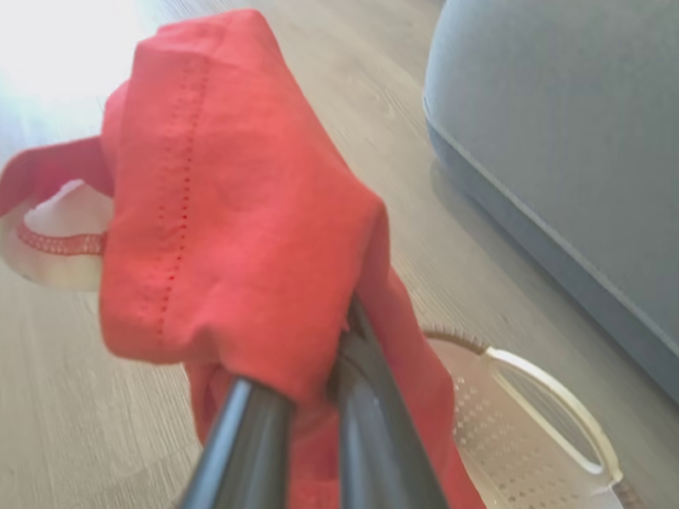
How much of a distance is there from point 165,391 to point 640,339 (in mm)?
490

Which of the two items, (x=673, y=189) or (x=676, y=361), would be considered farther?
(x=676, y=361)

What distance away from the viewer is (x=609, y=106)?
338mm

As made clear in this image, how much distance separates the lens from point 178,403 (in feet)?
1.494

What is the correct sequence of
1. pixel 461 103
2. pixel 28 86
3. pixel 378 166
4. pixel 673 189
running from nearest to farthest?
pixel 673 189 < pixel 461 103 < pixel 378 166 < pixel 28 86

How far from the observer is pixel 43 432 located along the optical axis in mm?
436

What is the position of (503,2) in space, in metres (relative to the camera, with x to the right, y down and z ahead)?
(0.155, -0.238, 0.382)

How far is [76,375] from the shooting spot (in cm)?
46.8

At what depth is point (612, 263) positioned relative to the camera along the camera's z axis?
396 millimetres

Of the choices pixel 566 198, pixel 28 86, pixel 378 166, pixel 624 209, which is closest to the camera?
pixel 624 209

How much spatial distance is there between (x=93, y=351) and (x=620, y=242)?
0.562 m

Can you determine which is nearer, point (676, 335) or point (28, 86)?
point (676, 335)

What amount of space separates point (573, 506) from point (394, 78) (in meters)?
0.718

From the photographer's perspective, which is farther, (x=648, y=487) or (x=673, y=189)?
(x=648, y=487)

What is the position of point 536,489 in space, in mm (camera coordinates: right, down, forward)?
(164, 196, 361)

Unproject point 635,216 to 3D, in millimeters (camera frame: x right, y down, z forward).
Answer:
(249, -32, 355)

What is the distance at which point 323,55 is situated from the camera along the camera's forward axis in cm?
83.6

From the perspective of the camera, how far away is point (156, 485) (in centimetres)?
41.2

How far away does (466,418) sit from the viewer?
398 millimetres

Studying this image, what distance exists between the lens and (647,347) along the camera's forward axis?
41.4cm

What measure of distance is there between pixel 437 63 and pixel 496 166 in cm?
14.4

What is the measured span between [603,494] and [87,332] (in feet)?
1.730

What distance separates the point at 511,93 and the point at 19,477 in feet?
2.054
